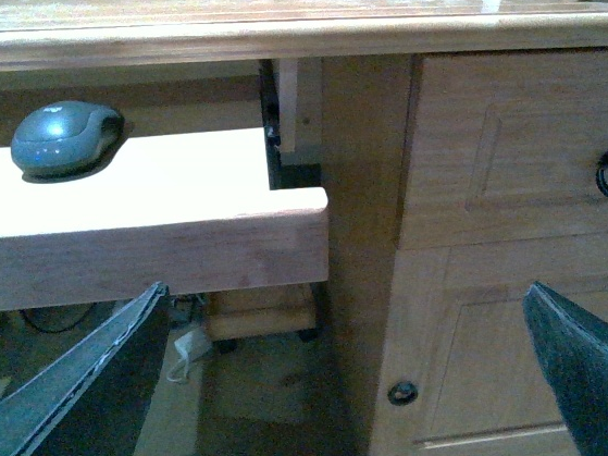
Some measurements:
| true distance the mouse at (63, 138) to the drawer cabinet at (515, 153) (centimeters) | 36 |
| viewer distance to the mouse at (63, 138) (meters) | 0.26 |
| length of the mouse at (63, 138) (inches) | 3 |
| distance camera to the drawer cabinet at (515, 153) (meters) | 0.39 |
